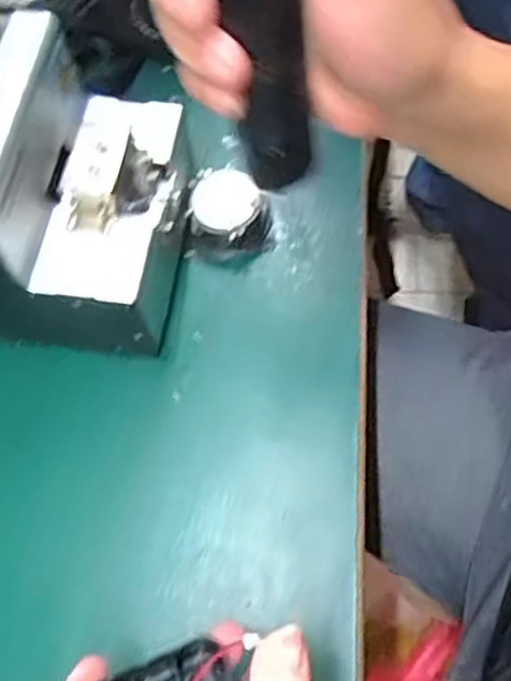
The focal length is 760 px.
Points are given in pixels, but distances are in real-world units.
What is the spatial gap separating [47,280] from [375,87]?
20.2 centimetres

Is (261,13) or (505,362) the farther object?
(505,362)

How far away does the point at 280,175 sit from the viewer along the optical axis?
1.007ft

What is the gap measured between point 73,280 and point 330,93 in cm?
17.2

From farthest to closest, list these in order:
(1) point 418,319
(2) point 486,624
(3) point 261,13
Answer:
(1) point 418,319 > (2) point 486,624 > (3) point 261,13

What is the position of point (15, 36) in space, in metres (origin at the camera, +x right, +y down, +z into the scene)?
(-0.115, -0.146, 0.355)

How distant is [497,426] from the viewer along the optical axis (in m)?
0.543

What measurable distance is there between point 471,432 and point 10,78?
0.385m

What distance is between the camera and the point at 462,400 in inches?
21.97

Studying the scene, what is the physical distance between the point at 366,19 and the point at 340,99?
0.051 m

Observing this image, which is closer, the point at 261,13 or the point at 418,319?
the point at 261,13

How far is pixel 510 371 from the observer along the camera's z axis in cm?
55.2

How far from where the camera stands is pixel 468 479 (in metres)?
0.548

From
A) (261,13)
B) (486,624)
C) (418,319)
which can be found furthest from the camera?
(418,319)

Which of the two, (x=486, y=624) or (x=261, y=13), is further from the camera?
(x=486, y=624)

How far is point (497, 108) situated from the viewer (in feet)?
0.905

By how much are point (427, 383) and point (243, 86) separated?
1.177ft

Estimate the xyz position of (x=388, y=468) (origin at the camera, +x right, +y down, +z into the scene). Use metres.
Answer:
(0.100, 0.092, 0.582)

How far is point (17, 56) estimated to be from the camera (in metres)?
0.352

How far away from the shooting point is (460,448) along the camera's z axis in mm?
552

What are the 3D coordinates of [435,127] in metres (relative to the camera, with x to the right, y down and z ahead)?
(0.070, -0.082, 0.283)

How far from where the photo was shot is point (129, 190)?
0.393 m

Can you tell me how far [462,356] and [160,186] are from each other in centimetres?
27.7
